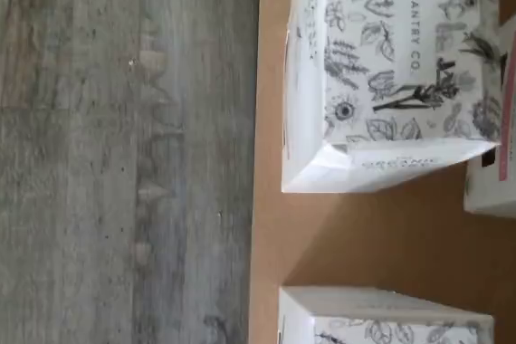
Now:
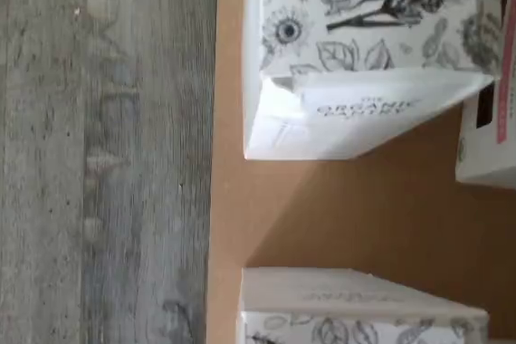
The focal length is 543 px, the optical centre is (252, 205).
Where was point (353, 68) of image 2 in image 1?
[392, 138]
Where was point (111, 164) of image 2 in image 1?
[160, 195]
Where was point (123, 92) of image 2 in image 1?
[170, 133]
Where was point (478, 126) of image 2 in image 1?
[483, 165]
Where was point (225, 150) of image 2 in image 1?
[265, 185]
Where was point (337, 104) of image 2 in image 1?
[377, 161]
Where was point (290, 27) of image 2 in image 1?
[345, 108]
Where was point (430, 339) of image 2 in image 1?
[451, 336]
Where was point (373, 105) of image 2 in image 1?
[405, 161]
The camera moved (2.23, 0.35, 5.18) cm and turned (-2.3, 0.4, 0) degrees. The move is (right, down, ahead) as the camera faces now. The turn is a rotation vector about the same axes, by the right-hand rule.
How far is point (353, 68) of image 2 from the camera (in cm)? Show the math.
In image 1: (392, 138)
Lens distortion: small
With the camera's turn undone = (392, 138) rotated by (2.3, -0.4, 0) degrees = (389, 116)
Disparity in y = 116 - 68 = 48 px
Pixels from centre = 116 - 205 = -89 px
Depth = (focal length · move down - pixels from centre · move ahead) / disparity = (543 · 0.35 - (-89) · 5.18) / 48 = (190.05 - (-461.02)) / 48 = 651.07 / 48 = 13.6 cm
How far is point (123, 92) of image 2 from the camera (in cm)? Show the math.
In image 1: (170, 133)
Lens distortion: small
With the camera's turn undone = (170, 133) rotated by (2.3, -0.4, 0) degrees = (166, 111)
Disparity in x = 166 - 123 = 43 px
Pixels from centre = 166 - 252 = -86 px
Depth = (focal length · move right - pixels from centre · move ahead) / disparity = (543 · 2.23 - (-86) · 5.18) / 43 = (1210.89 - (-445.48)) / 43 = 1656.37 / 43 = 38.5 cm
